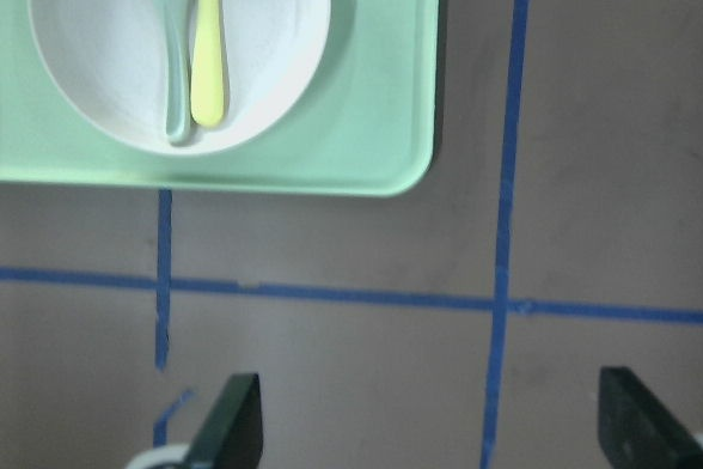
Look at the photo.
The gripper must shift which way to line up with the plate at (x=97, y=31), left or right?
left

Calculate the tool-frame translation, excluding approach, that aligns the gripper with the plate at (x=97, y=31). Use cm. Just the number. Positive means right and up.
(-21.3, 13.9)

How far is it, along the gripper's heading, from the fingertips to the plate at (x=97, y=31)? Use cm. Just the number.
23.6

